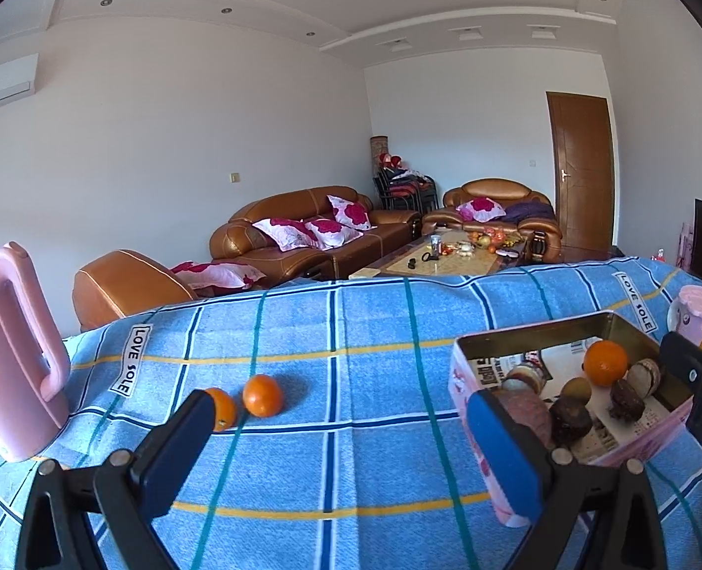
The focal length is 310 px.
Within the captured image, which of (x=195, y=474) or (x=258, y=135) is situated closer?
(x=195, y=474)

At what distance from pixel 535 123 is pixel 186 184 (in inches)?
158.42

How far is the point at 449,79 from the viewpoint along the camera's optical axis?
335.6cm

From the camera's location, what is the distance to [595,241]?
3067 mm

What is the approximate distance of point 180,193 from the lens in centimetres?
204.8

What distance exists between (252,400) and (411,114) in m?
4.512

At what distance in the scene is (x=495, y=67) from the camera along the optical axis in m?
2.971

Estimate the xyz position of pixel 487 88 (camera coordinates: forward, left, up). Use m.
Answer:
(3.154, -1.831, 2.665)

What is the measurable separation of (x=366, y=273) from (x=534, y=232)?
2.085 meters

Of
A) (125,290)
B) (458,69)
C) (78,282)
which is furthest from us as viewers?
(458,69)

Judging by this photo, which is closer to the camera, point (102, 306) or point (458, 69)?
point (102, 306)

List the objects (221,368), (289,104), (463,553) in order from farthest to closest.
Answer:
(289,104) → (221,368) → (463,553)

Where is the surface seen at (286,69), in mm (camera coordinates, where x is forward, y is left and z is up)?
(2729, 681, 2427)

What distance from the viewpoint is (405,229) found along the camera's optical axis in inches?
122.00

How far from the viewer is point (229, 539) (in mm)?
121

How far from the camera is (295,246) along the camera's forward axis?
214.7 centimetres

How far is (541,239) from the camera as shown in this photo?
8.445 ft

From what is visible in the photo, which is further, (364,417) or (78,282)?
(78,282)

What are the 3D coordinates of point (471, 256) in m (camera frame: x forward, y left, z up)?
(1.634, -0.686, 0.166)

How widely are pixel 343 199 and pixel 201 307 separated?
293.7 centimetres

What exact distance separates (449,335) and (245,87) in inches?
120.70

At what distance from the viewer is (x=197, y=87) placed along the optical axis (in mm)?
1965

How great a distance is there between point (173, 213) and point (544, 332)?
2.429 meters
